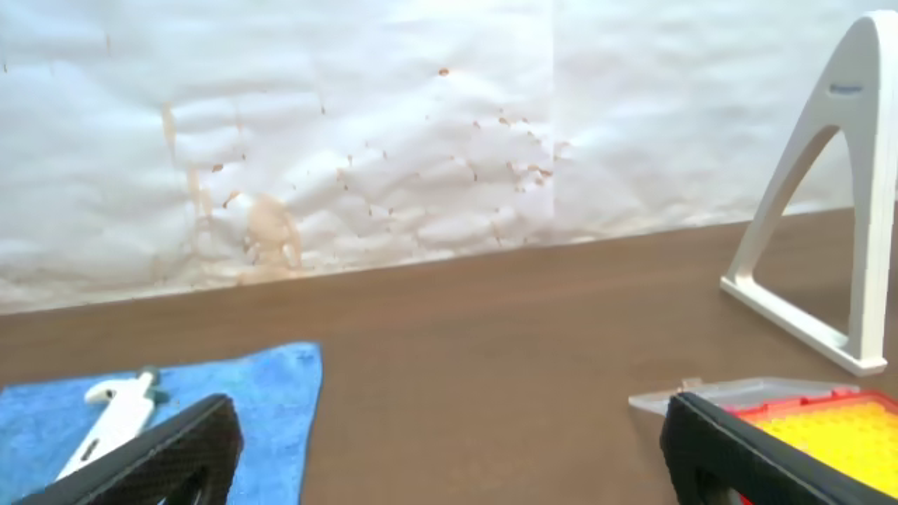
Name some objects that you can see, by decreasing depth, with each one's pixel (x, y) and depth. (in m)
1. blue towel: [274, 393]; 0.396 m
2. white plastic tool: [131, 403]; 0.372 m
3. white plastic stand: [856, 91]; 0.356 m
4. clear plastic lid: [748, 393]; 0.354 m
5. yellow and red tray: [853, 432]; 0.256 m

